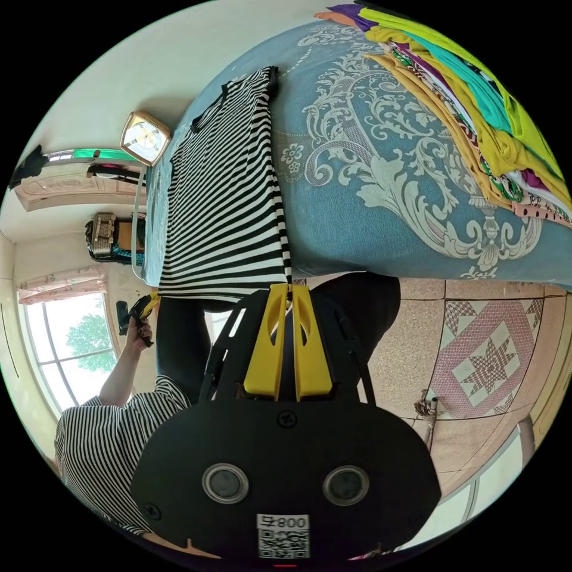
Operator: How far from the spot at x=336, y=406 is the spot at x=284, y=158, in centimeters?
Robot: 37.6cm
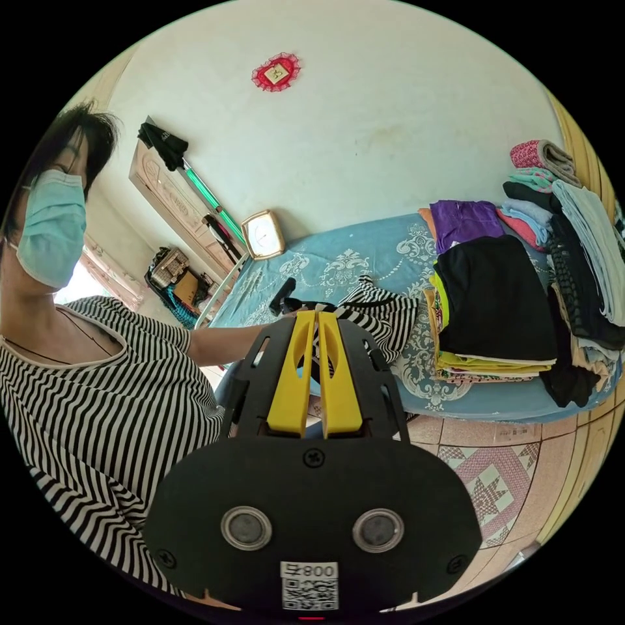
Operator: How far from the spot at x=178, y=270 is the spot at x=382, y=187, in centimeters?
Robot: 322.3cm
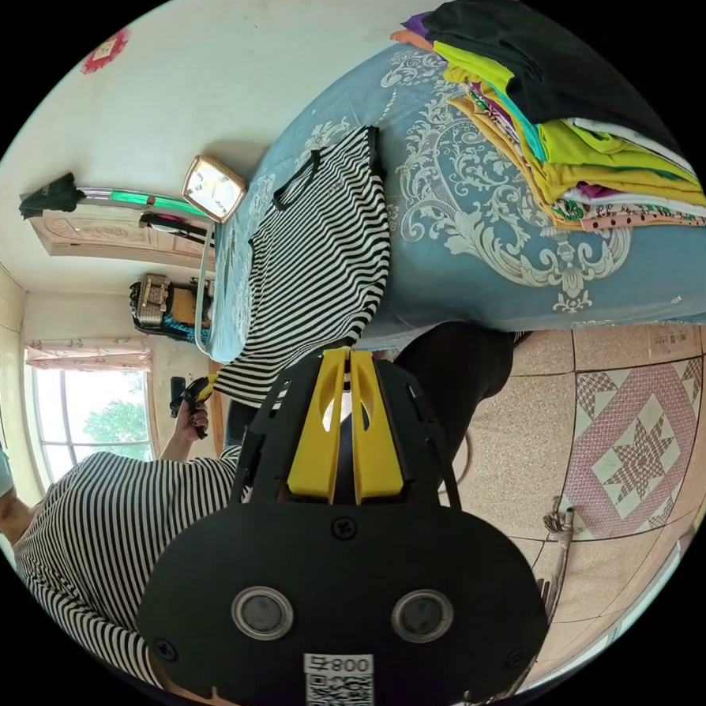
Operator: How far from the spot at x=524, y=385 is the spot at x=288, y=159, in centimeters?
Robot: 147.2cm
